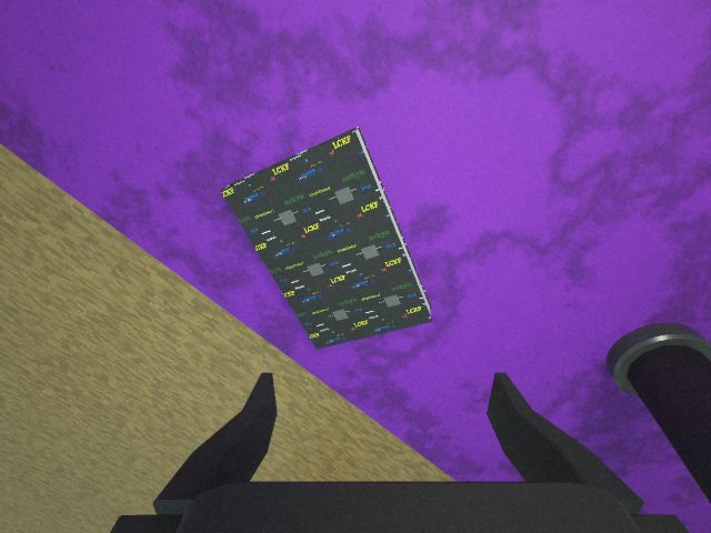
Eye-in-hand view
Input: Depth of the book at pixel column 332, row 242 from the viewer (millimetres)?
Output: 332
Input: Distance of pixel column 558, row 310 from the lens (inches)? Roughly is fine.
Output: 14
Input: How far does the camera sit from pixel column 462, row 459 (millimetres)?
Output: 502
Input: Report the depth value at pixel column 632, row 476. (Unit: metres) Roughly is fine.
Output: 0.47
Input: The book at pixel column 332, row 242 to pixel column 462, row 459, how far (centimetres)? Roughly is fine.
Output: 39
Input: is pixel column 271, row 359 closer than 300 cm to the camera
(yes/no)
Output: Yes.
